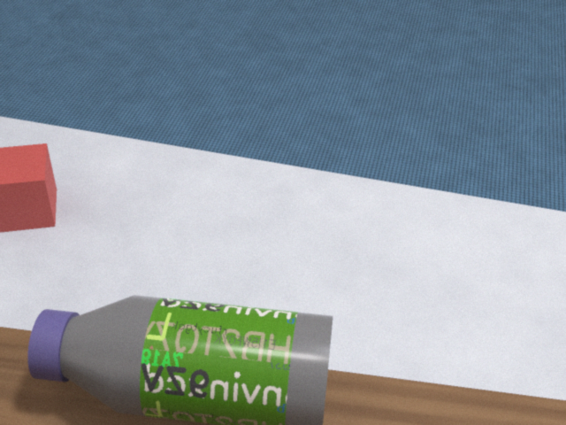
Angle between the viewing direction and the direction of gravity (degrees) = 49°
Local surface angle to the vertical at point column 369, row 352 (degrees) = 90°
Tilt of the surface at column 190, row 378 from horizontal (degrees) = 55°
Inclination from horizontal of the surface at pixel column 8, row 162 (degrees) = 0°
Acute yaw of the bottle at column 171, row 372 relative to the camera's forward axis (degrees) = 84°
